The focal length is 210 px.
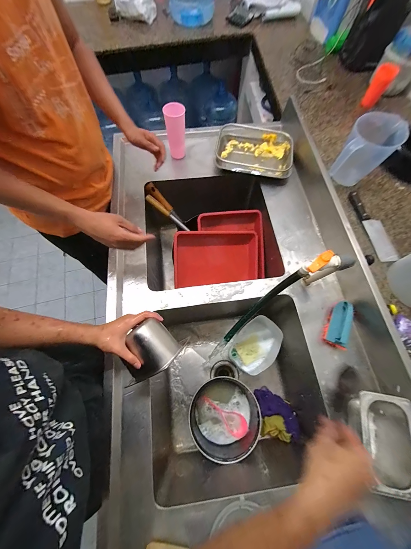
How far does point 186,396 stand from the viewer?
0.820 meters

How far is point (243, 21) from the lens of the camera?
1187 mm

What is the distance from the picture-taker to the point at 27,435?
221 millimetres

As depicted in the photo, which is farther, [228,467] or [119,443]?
[228,467]

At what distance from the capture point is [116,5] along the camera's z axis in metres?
1.210

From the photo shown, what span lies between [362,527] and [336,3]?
194.8 centimetres

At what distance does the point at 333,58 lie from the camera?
1.046 metres

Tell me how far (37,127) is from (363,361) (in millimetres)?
998

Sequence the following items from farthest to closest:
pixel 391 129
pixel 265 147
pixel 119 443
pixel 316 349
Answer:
1. pixel 265 147
2. pixel 391 129
3. pixel 316 349
4. pixel 119 443

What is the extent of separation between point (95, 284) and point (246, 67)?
1731 mm

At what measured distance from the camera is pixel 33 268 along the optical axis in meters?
1.581

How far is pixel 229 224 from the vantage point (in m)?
0.879

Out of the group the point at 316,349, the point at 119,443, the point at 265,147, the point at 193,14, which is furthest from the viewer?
the point at 193,14

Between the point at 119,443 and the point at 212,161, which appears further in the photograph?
the point at 212,161

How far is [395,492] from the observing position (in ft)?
1.379

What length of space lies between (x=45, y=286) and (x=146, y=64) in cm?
160.8

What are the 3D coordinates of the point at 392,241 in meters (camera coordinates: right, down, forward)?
(0.632, -0.110, 0.711)

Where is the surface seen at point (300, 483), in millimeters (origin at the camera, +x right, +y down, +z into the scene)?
(133, 292, 296)

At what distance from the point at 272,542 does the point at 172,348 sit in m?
0.306

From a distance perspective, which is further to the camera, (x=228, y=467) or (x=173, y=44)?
(x=173, y=44)

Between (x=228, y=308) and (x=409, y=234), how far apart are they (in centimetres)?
68.6

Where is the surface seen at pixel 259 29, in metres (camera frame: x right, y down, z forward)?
(0.304, -1.390, 1.198)

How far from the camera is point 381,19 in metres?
0.888
